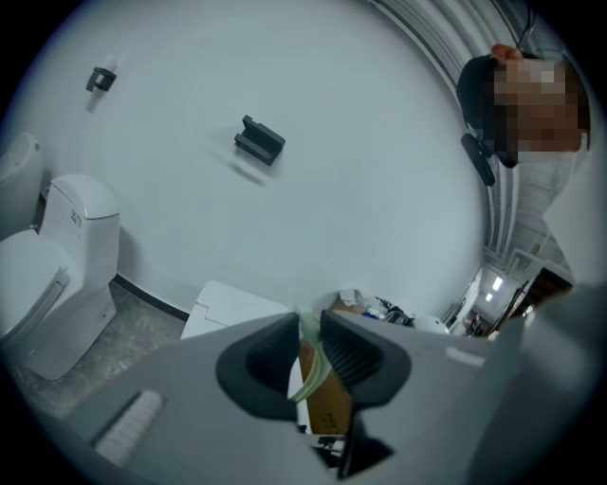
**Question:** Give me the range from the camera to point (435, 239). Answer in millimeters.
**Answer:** ~972mm.

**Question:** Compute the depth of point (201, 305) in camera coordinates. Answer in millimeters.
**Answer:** ~407mm.

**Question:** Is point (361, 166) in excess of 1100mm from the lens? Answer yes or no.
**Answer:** No.

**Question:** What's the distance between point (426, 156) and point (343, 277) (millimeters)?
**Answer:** ~958mm.

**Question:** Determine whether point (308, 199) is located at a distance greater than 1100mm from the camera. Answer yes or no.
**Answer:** No.

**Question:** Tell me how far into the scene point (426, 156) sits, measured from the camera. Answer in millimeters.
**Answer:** ~679mm.

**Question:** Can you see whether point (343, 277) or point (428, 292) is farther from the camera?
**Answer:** Point (428, 292).

